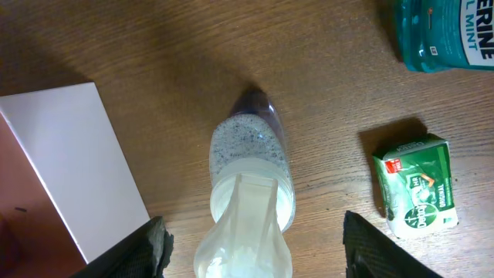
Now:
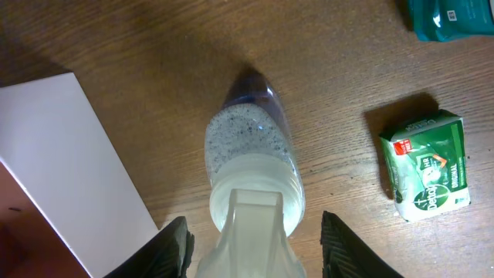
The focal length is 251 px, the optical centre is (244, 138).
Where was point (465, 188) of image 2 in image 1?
[453, 208]
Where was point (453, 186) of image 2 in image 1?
[441, 205]
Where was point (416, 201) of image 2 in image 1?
[406, 219]
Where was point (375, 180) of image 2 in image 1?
[369, 197]
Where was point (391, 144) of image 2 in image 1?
[383, 162]
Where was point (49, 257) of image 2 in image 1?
[48, 260]
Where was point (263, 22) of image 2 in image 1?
[269, 46]
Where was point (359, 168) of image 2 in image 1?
[353, 185]
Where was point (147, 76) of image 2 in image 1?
[161, 89]
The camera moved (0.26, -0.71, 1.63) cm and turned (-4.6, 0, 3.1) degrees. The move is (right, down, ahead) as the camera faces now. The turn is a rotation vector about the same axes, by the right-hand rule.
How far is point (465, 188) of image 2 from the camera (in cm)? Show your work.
Match in image 1: (453, 208)
Lens distortion: small
With the camera's turn undone = (453, 208) rotated by (4.6, 0, -3.1) degrees = (452, 176)
Parallax in x = 452 - 465 = -13 px
Pixels from centre = 452 - 244 = 208 px
Depth = (focal length · move right - pixels from centre · move ahead) / parallax = (251 · 0.26 - 208 · 1.63) / (-13) = (65.26 - 339.04) / (-13) = -273.78 / (-13) = 21.1 cm
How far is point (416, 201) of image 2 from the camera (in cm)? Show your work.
Match in image 1: (406, 219)
Lens distortion: small
With the camera's turn undone = (406, 219) rotated by (4.6, 0, -3.1) degrees = (406, 189)
Parallax in y = 189 - 201 = -12 px
Pixels from centre = 189 - 138 = 51 px
Depth = (focal length · move down - pixels from centre · move ahead) / parallax = (251 · (-0.71) - 51 · 1.63) / (-12) = (-178.21 - 83.13) / (-12) = -261.34 / (-12) = 21.8 cm
